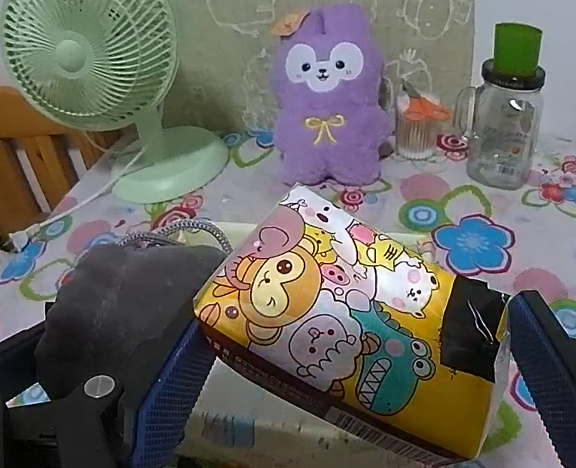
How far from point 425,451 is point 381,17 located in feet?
1.75

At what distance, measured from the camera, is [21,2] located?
347 mm

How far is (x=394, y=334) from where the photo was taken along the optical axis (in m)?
0.10

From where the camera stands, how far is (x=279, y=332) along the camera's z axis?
0.10 m

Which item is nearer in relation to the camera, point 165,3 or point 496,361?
point 496,361

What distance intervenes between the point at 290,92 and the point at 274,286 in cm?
42.6

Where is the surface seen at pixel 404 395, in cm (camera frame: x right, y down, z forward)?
(2.4, 3.6, 9.0)

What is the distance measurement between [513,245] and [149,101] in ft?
1.34

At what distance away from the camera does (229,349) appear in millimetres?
100

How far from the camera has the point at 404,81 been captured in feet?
1.80

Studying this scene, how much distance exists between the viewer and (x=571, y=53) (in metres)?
0.46

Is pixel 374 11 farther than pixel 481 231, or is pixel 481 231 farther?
pixel 374 11

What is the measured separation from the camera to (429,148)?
1.753 feet

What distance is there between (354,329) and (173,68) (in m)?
0.40

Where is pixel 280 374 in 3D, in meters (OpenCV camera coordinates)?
(-0.002, 0.031, 0.095)

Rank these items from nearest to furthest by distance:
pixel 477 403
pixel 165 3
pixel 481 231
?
pixel 477 403, pixel 165 3, pixel 481 231

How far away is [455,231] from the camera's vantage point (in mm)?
427

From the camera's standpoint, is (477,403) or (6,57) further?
(6,57)

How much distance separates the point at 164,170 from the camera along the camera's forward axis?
555 mm

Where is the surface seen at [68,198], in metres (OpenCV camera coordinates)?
(-0.312, -0.041, 0.568)

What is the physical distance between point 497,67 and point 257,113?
0.35 m

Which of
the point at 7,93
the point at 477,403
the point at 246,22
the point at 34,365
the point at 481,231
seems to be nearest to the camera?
the point at 477,403

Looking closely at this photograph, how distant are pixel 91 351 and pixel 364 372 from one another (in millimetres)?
87
